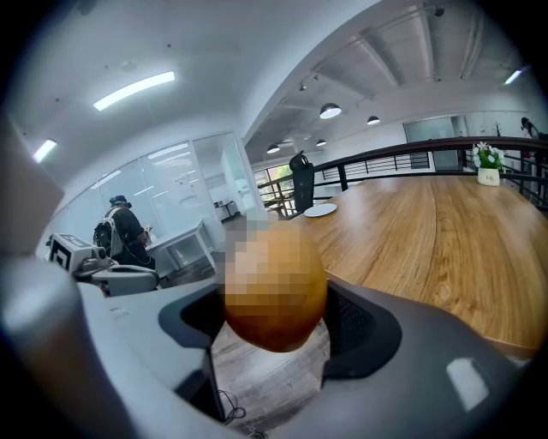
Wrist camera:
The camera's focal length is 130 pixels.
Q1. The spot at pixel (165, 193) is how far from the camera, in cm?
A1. About 204.2 cm.

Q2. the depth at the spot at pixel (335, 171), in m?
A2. About 5.659 m.

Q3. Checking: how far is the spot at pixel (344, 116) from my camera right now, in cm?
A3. About 424.9 cm.

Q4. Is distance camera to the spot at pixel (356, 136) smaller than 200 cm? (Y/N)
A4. N.

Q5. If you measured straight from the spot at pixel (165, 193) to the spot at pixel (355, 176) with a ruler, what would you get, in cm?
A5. About 699.4 cm.

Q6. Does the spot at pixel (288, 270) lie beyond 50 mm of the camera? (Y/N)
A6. Y.

